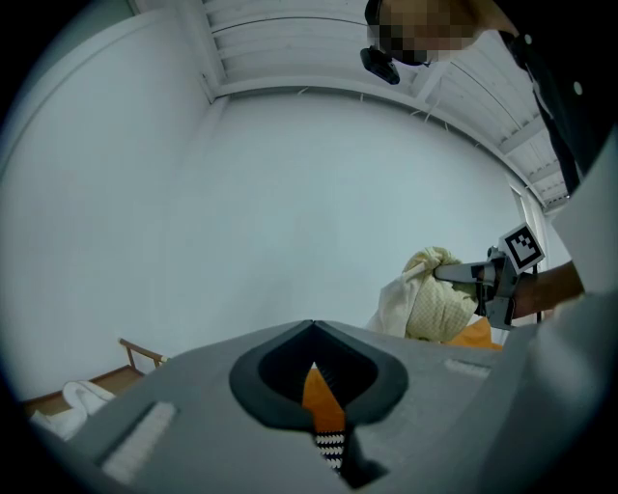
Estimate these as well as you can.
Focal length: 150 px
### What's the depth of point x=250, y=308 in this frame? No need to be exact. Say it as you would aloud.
Sixty-nine centimetres.

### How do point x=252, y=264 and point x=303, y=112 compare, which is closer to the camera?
Point x=252, y=264.

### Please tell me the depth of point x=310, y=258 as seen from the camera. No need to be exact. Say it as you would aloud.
Seventy-five centimetres.

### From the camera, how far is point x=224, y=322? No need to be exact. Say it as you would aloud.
Sixty-seven centimetres.

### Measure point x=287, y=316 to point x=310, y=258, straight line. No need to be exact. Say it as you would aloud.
Thirty-three centimetres.

